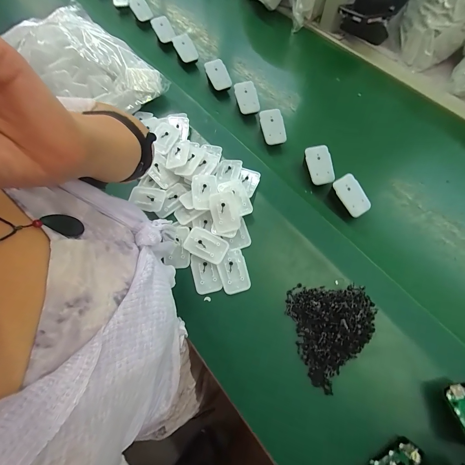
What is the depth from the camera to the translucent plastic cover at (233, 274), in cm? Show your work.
Edges: (229, 248), (243, 291)
Physical span across the view ≈ 7.3 cm
Span in the image = √((243 - 229)² + (291 - 248)²) = 45 px
Focal length ≈ 250 px
Depth = focal length · physical span / span in the image = 250 · 7.3 / 45 = 40.6 cm
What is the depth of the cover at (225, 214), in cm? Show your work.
Edges: (222, 191), (229, 237)
Physical span across the view ≈ 7.9 cm
Span in the image = √((229 - 222)² + (237 - 191)²) = 47 px
Depth = focal length · physical span / span in the image = 250 · 7.9 / 47 = 42.0 cm
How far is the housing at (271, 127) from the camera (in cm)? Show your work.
Edges: (268, 109), (276, 145)
Physical span across the view ≈ 7.2 cm
Span in the image = √((276 - 268)² + (145 - 109)²) = 37 px
Depth = focal length · physical span / span in the image = 250 · 7.2 / 37 = 48.6 cm
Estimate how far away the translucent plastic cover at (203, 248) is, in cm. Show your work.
Edges: (187, 235), (225, 256)
Physical span across the view ≈ 7.1 cm
Span in the image = √((225 - 187)² + (256 - 235)²) = 43 px
Depth = focal length · physical span / span in the image = 250 · 7.1 / 43 = 41.3 cm
